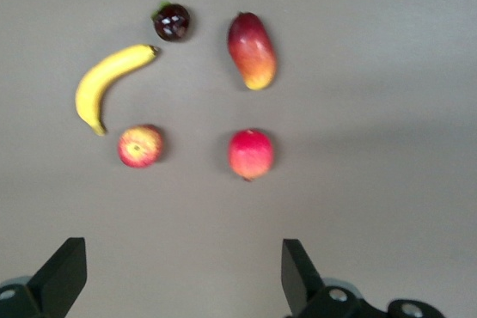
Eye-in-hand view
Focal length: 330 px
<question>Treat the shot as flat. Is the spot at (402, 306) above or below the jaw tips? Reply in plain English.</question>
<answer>In the shot, the spot at (402, 306) is below the jaw tips.</answer>
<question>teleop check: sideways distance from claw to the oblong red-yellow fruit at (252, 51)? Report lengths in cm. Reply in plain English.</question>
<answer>For the fingers to line up with the oblong red-yellow fruit at (252, 51), the hand should shift 8.2 centimetres right.</answer>
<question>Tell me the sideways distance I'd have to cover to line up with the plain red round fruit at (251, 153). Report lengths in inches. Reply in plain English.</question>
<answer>The side offset from the fingertips to the plain red round fruit at (251, 153) works out to 3.3 inches right.</answer>
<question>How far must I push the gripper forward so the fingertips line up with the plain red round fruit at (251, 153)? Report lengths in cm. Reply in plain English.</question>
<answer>Depth-wise, along the approach, the plain red round fruit at (251, 153) lies in front of the fingers by 36.8 centimetres.</answer>
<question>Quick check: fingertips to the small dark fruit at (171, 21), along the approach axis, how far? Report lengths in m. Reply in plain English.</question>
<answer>The remaining forward travel before the fingers are even with the small dark fruit at (171, 21) is 0.383 metres.</answer>
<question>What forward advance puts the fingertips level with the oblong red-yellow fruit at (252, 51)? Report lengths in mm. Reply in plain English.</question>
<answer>The gripper's remaining advance to be level with the oblong red-yellow fruit at (252, 51) is 360 millimetres.</answer>
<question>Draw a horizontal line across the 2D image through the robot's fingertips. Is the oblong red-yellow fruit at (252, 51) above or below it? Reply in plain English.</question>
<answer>The oblong red-yellow fruit at (252, 51) appears above the robot's fingertips in the 2D image.</answer>
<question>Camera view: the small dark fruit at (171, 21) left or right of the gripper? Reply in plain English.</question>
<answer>With respect to the fingers, the small dark fruit at (171, 21) is located on the left.</answer>
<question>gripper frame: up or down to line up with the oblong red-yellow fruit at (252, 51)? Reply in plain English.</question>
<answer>For pointing at the oblong red-yellow fruit at (252, 51), the required vertical shift in the gripper frame is up.</answer>
